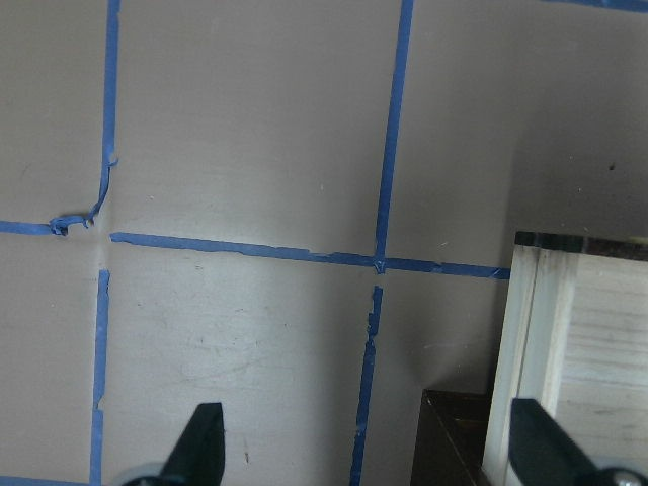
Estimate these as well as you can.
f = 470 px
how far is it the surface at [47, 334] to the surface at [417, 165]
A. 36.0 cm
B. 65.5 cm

A.

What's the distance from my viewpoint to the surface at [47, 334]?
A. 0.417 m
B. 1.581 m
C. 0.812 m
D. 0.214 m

A.

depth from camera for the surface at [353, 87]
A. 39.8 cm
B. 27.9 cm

A.

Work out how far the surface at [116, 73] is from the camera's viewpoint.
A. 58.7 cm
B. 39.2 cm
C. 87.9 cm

B.

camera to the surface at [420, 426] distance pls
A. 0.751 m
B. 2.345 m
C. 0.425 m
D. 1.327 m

C.

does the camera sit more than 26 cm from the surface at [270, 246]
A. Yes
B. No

A.

